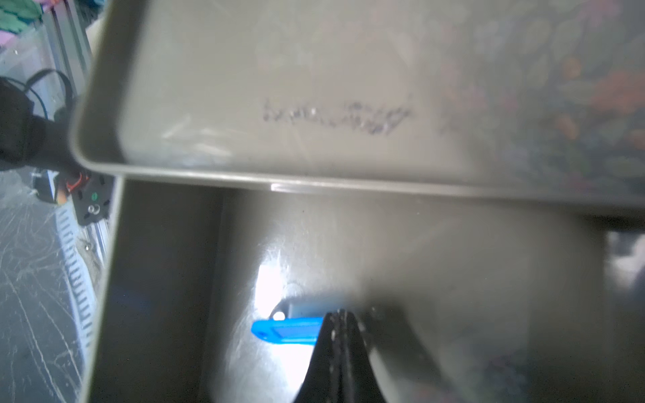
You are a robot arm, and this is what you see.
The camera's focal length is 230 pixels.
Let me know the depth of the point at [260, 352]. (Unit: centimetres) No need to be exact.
12 centimetres
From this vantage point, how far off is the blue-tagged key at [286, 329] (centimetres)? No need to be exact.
11 centimetres
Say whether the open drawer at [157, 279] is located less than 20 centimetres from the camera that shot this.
yes
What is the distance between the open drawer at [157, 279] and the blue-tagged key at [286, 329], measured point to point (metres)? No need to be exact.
0.06 metres
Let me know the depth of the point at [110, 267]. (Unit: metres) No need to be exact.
0.08 metres
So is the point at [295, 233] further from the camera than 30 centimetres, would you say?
no
